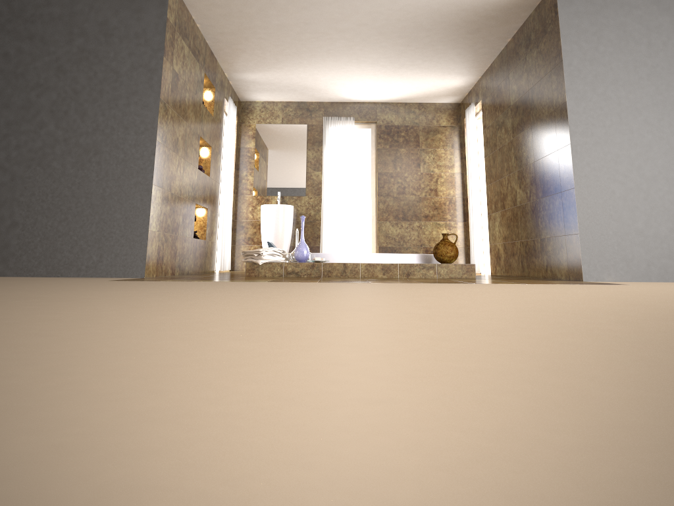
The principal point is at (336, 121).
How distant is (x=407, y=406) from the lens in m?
0.49

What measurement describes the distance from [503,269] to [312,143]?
11.0 ft

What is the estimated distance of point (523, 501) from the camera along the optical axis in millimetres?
295

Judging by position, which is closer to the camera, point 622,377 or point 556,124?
point 622,377

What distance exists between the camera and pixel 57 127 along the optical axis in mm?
4603

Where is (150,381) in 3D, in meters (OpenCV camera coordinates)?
(-0.19, 0.27, 0.58)

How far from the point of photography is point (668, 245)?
440cm

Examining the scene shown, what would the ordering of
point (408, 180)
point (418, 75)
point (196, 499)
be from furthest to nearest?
1. point (408, 180)
2. point (418, 75)
3. point (196, 499)

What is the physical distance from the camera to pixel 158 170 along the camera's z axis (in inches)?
183

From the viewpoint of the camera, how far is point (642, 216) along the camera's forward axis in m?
4.46

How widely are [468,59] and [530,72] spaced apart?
1.33 m

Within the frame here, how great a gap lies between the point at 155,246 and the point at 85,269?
0.53m

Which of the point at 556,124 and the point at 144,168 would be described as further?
the point at 556,124

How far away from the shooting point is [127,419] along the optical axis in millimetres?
444

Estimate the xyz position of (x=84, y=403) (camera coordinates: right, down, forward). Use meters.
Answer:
(-0.22, 0.24, 0.49)

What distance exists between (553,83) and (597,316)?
3.90 metres

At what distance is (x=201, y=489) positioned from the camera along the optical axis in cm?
31

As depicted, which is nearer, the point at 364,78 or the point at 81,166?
the point at 81,166

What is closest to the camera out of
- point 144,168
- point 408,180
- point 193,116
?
point 144,168

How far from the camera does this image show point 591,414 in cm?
47

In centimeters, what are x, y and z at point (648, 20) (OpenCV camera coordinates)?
(266, -86, 486)

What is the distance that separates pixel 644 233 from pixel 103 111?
4.40m

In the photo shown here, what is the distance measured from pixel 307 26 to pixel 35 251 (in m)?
3.21
